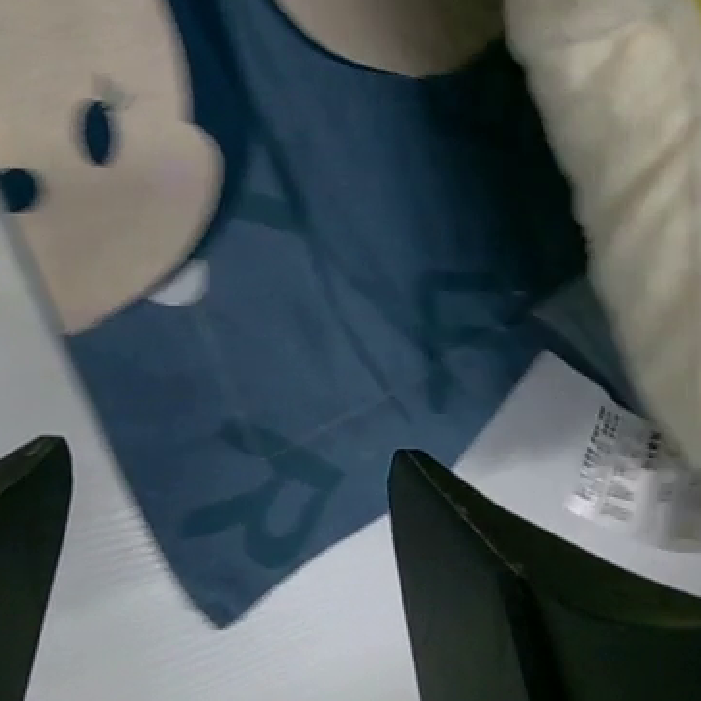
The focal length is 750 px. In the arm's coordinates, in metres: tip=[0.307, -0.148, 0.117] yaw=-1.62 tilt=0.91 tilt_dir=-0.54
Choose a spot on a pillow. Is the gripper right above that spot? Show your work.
Pillow: at (700, 70)
Where the gripper would land: (72, 390)
Error right in the image ≈ 0.111 m
Error up in the image ≈ 0.085 m
Image right, in the arm's axes = (cos(yaw), sin(yaw)) = (cos(-1.62), sin(-1.62)) = (-0.049, -0.999)
Image up, in the arm's axes = (-sin(yaw), cos(yaw)) = (0.999, -0.049)
Move = error right × image right + error up × image up = 0.111 × (-0.049, -0.999) + 0.085 × (0.999, -0.049) = (0.079, -0.115) m
Target = tip + move = (0.307, -0.148) + (0.079, -0.115) = (0.386, -0.263) m
Distance to move = √(0.079² + (-0.115)²) = 0.140 m
Lined up (within 0.02 m)? 0.140 ≥ 0.02, so no
